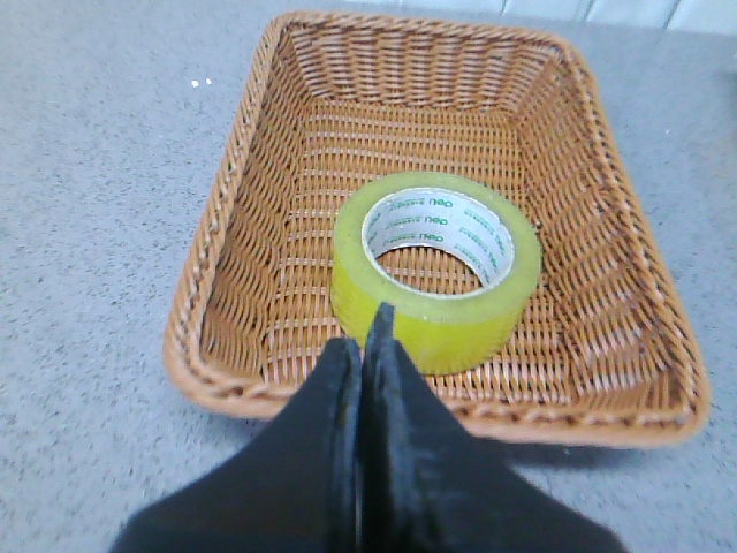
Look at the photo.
The image puts the surface at [521, 219] at a depth of 31.5 cm.
Seen from the camera, the surface at [394, 371] lies at a depth of 9.9 cm.
Looking at the surface at [258, 457] and the surface at [101, 110], the one further back is the surface at [101, 110].
The distance separating the surface at [609, 157] and the surface at [537, 55] is roughly 13.0 cm.
